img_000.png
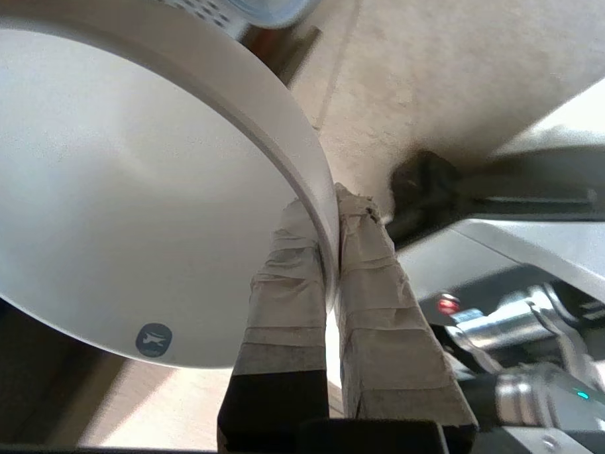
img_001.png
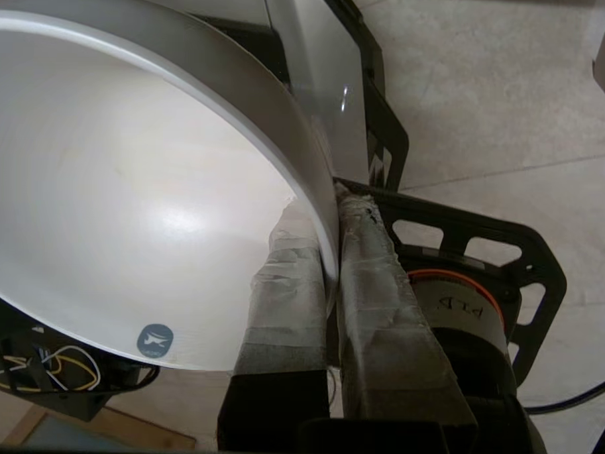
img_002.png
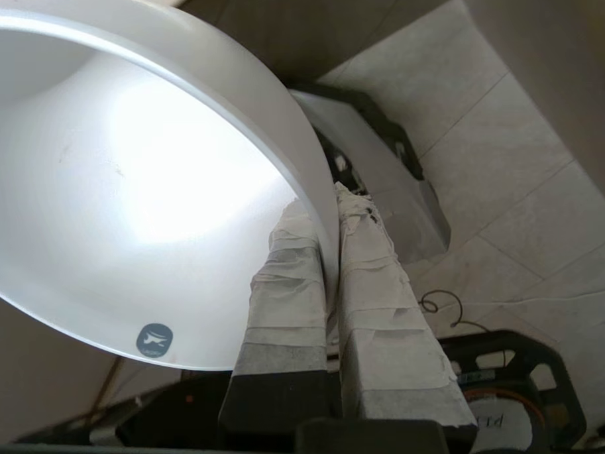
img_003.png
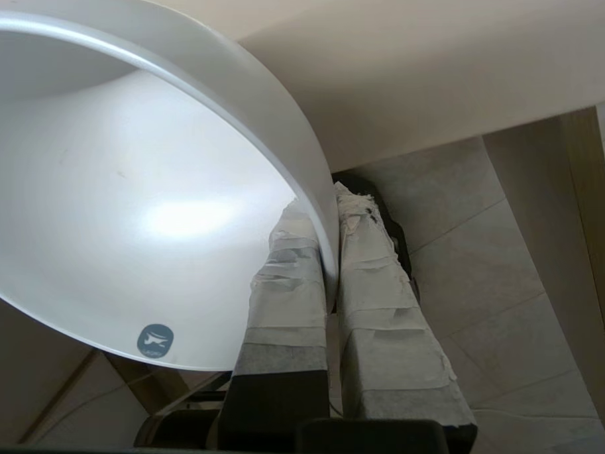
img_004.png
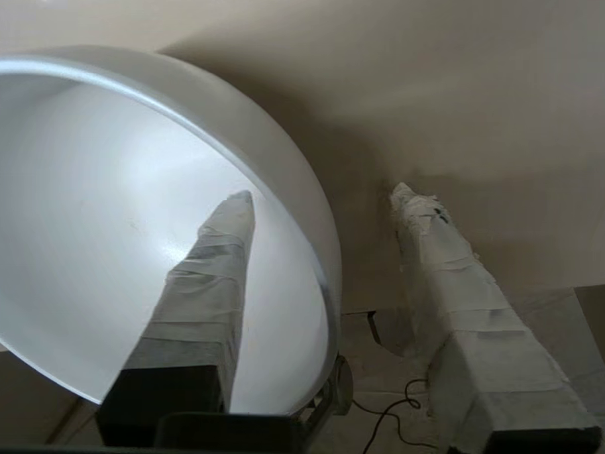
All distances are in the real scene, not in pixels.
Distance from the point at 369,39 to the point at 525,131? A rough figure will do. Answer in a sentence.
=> I'd say 5 cm.
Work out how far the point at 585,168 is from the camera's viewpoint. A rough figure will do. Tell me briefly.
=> Maybe 12 cm.
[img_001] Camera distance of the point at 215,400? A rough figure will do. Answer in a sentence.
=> It's 169 cm away.
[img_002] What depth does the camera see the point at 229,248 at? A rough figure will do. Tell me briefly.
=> Somewhere near 17 cm.
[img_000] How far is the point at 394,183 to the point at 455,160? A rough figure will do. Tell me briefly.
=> 13 cm or so.
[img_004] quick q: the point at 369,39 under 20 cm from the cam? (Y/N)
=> Y
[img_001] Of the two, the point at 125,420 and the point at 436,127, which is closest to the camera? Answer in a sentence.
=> The point at 436,127 is nearer.
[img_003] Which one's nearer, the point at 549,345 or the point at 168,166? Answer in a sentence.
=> Pretty sure it's the point at 168,166.
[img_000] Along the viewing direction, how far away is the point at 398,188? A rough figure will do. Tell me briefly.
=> 64 cm or so.
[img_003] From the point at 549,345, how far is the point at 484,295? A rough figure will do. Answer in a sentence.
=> I'd say 27 cm.
